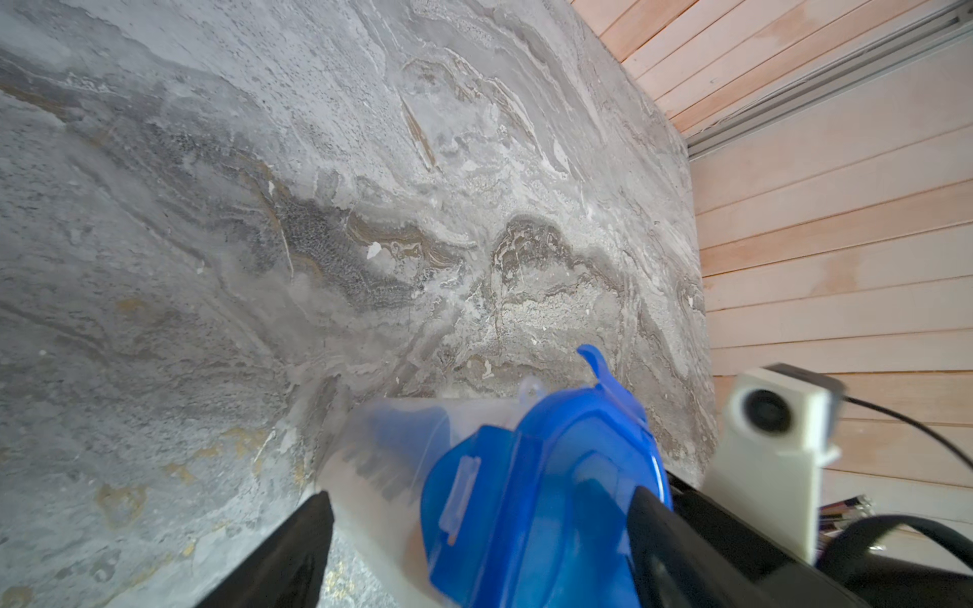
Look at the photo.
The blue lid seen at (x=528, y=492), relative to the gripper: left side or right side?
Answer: Right.
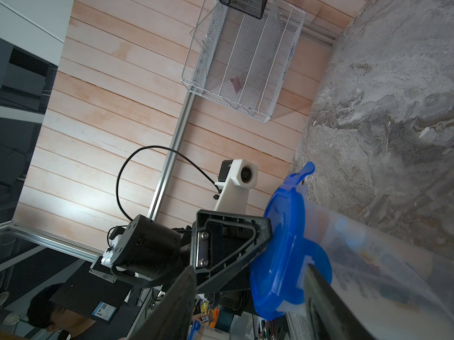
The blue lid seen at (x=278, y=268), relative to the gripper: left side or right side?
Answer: Right.
